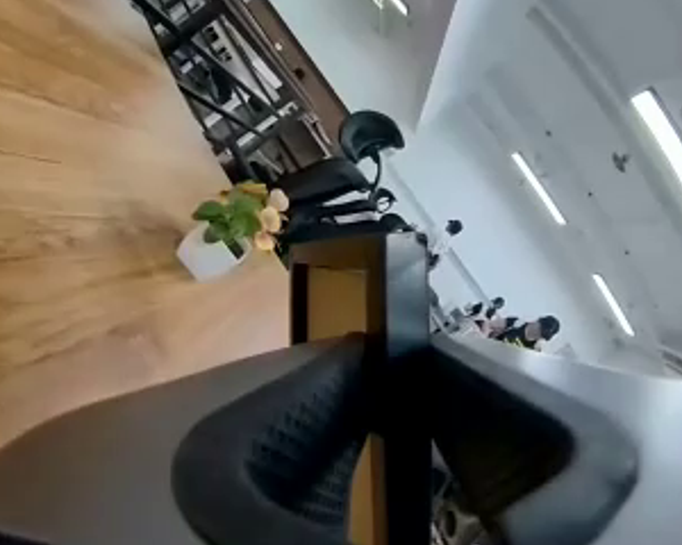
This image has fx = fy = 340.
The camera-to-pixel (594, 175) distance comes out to 3.497 m.
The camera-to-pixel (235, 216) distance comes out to 0.402 m.
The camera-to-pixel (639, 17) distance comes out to 1.536 m.
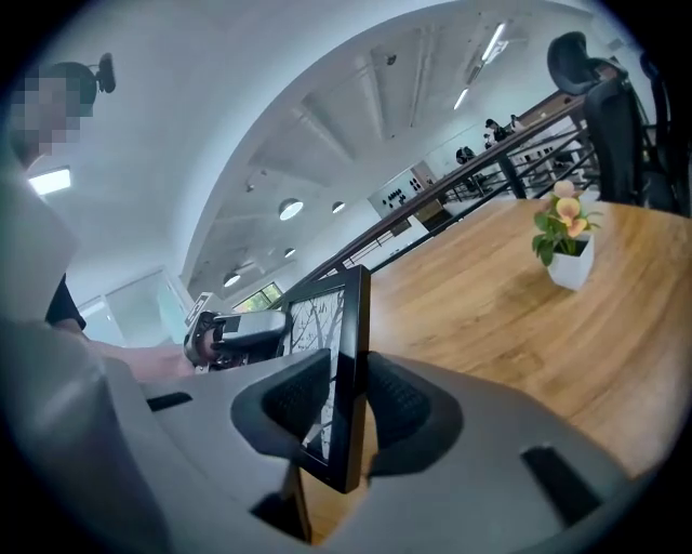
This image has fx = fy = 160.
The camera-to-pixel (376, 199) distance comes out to 5.885 m.
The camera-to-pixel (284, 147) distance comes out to 2.734 m.
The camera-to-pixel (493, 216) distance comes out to 0.499 m.
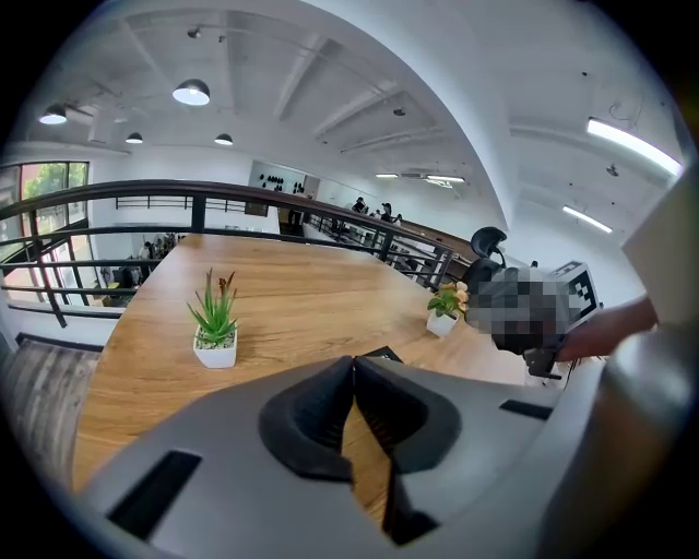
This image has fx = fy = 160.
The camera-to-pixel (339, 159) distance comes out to 5.112 m.
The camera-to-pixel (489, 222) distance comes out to 3.650 m.
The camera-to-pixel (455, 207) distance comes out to 4.240 m.
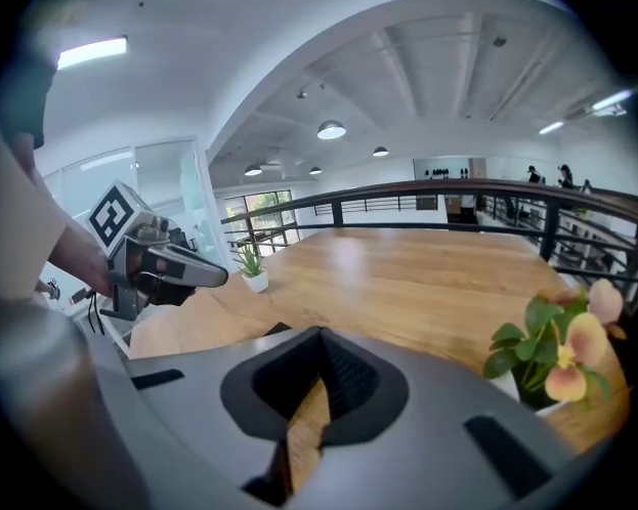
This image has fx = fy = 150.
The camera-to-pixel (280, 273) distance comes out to 0.457 m.
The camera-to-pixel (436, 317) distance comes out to 0.203 m.
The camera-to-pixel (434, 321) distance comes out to 0.199 m.
